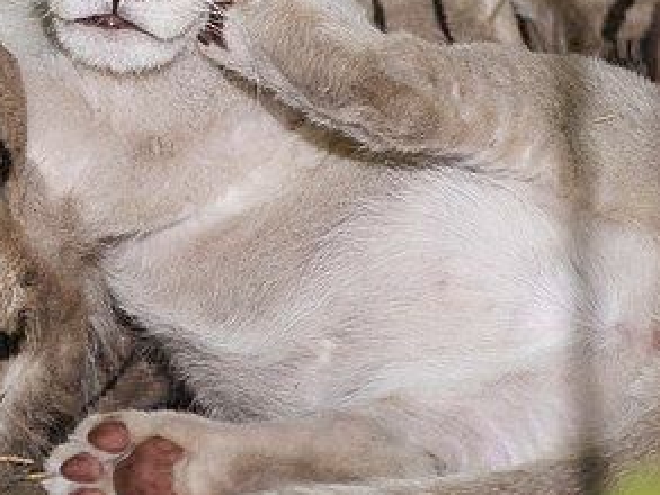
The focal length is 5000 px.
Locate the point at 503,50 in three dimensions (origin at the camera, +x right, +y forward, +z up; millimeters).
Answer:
(189, 5455, 215)

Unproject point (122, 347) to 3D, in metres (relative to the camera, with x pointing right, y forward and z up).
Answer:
(-0.24, 5.74, -0.12)

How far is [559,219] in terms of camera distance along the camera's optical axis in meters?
5.37

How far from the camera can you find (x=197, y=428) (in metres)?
4.86

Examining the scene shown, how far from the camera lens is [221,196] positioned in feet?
18.5

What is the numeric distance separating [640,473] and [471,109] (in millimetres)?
625

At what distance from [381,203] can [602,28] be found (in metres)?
1.60

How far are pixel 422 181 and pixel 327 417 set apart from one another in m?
0.49

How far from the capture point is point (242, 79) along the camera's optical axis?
5564 millimetres

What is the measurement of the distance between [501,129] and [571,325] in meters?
0.22

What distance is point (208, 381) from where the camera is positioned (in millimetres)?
5629

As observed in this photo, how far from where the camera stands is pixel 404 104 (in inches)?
202

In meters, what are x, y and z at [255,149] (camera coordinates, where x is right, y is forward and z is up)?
(-0.08, 5.65, 0.11)

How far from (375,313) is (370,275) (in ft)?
0.20

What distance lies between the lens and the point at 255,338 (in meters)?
5.57

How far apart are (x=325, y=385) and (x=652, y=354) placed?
484mm

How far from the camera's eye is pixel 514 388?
519 centimetres

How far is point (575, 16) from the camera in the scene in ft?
23.7
